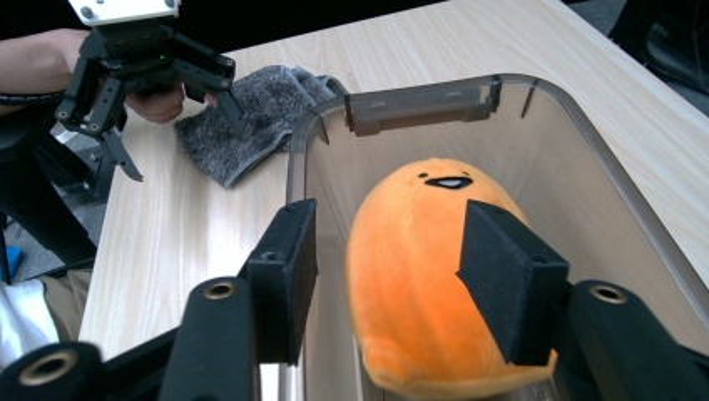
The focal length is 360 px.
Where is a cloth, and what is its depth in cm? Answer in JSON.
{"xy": [276, 92], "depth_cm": 37.8}
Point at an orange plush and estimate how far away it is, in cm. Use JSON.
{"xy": [432, 358], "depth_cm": 16.4}
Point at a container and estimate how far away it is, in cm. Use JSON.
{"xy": [504, 122], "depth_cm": 24.2}
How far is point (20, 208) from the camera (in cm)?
48.1
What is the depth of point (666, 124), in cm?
35.6
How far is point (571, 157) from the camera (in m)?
0.209
